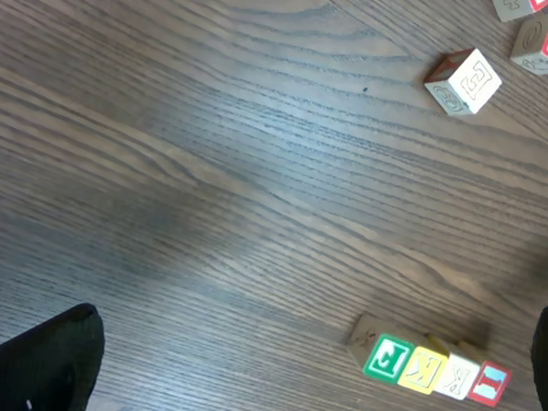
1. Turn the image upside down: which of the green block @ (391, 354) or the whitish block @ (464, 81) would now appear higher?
the green block
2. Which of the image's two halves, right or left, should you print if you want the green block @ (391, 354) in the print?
right
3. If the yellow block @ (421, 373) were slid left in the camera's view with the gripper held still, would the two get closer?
yes
